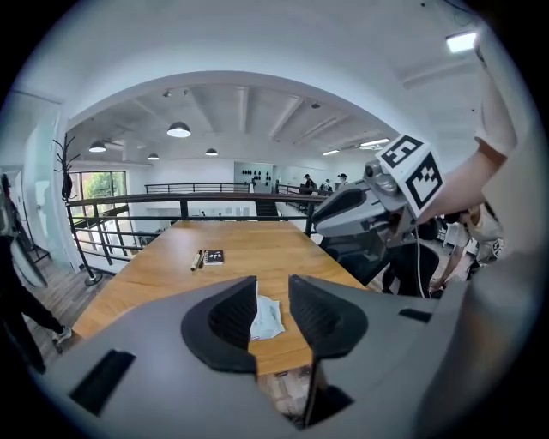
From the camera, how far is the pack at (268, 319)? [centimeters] 28.2 cm
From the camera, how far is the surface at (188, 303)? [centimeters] 6.3 cm
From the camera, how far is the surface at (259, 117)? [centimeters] 388.3 cm
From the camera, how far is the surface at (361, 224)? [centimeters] 15.2 cm
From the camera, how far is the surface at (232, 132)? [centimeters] 490.3 cm
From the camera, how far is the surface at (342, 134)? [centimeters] 428.7 cm
